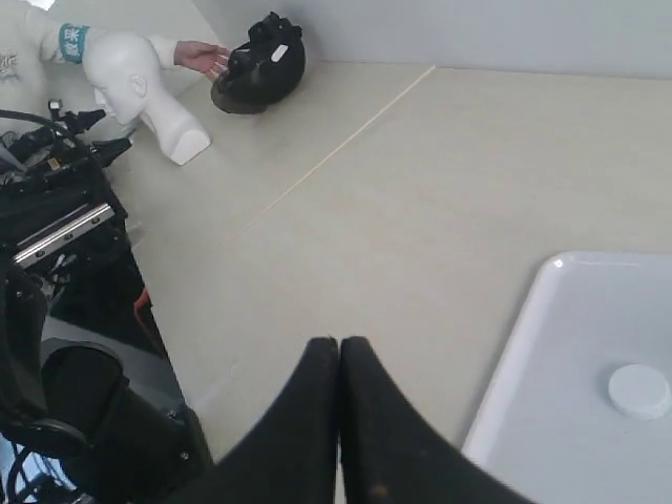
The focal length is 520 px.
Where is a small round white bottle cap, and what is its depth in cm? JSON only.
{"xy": [641, 394], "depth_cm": 37.7}
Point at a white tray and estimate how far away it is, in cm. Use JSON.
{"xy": [549, 433], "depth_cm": 40.0}
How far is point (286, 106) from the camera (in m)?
1.163
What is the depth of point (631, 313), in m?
0.437
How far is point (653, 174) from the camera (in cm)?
53.4
